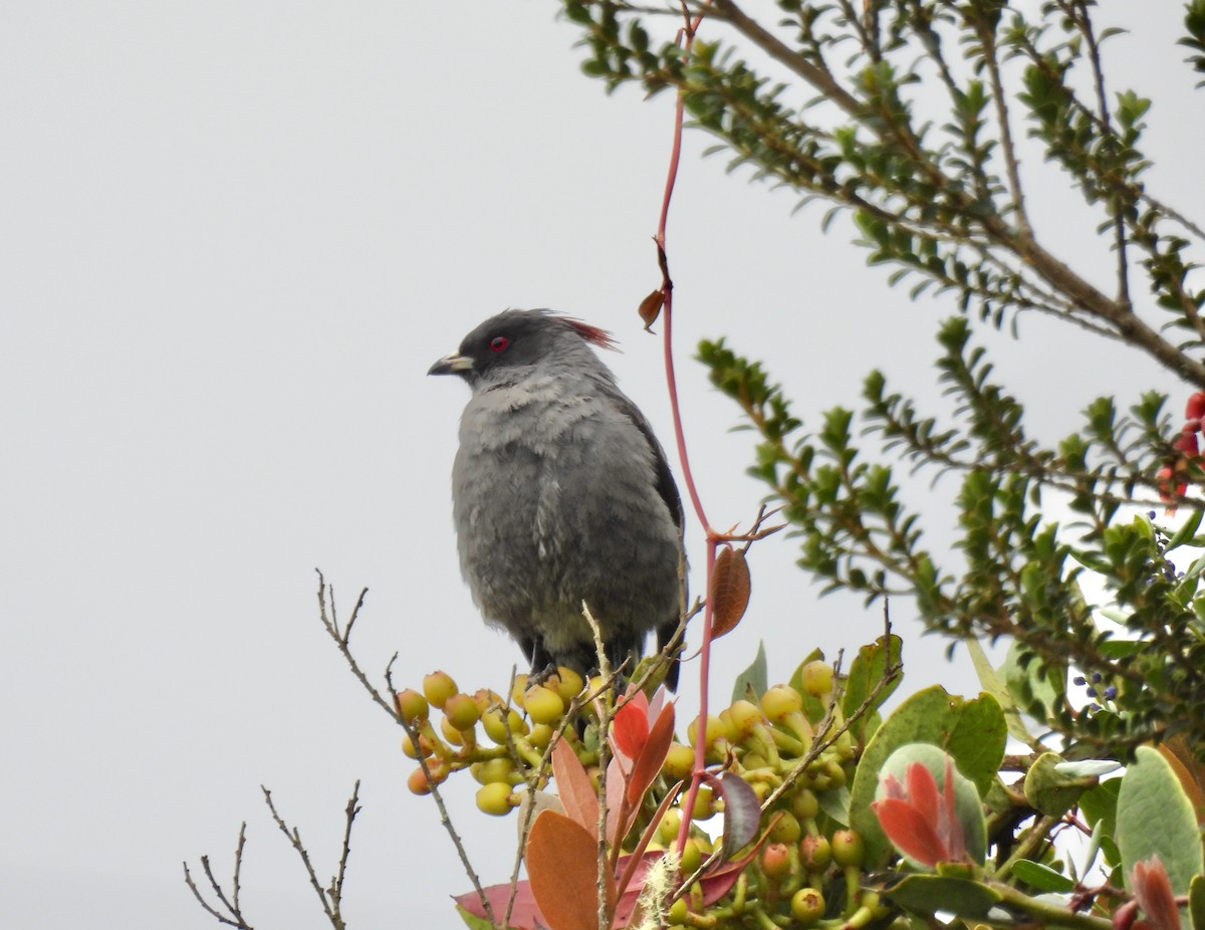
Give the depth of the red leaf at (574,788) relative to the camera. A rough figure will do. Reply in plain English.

The red leaf at (574,788) sits about 726 millimeters away.

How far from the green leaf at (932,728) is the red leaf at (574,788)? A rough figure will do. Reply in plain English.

My estimate is 132 millimeters.

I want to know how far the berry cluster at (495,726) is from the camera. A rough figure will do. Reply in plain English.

I'd say 799 millimeters.

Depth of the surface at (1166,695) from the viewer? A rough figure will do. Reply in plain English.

About 638 millimeters.

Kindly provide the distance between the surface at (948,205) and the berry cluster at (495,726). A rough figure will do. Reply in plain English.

About 291 millimeters, straight-line.

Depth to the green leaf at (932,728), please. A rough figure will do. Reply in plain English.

Estimated at 717 millimeters.

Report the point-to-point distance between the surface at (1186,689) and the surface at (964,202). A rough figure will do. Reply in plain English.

Straight line: 174 millimeters.

